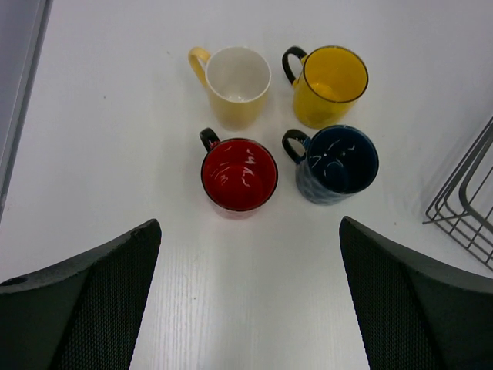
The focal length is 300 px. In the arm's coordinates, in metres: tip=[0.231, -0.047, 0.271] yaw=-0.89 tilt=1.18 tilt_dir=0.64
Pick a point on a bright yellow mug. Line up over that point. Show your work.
Bright yellow mug: pixel (333, 80)
Going straight down, the gripper lands at: (233, 259)
Gap right in the picture ≈ 0.144 m
Gap up in the picture ≈ 0.255 m
Picture right, in the arm's axes = (cos(yaw), sin(yaw)) = (cos(-0.89), sin(-0.89)) = (0.629, -0.777)
Picture up, in the arm's axes = (-sin(yaw), cos(yaw)) = (0.777, 0.629)
Move = gap right × picture right + gap up × picture up = 0.144 × (0.629, -0.777) + 0.255 × (0.777, 0.629) = (0.289, 0.049) m
Target = tip + move = (0.231, -0.047) + (0.289, 0.049) = (0.520, 0.002) m
Length of the move = √(0.289² + 0.049²) = 0.293 m
Already lined up (within 0.02 m)? 0.293 ≥ 0.02, so no
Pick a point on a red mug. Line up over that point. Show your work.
Red mug: pixel (239, 173)
Going straight down, the gripper lands at: (233, 259)
Gap right in the picture ≈ 0.006 m
Gap up in the picture ≈ 0.117 m
Picture right, in the arm's axes = (cos(yaw), sin(yaw)) = (cos(-0.89), sin(-0.89)) = (0.629, -0.777)
Picture up, in the arm's axes = (-sin(yaw), cos(yaw)) = (0.777, 0.629)
Move = gap right × picture right + gap up × picture up = 0.006 × (0.629, -0.777) + 0.117 × (0.777, 0.629) = (0.095, 0.069) m
Target = tip + move = (0.231, -0.047) + (0.095, 0.069) = (0.326, 0.022) m
Length of the move = √(0.095² + 0.069²) = 0.117 m
Already lined up (within 0.02 m)? 0.117 ≥ 0.02, so no
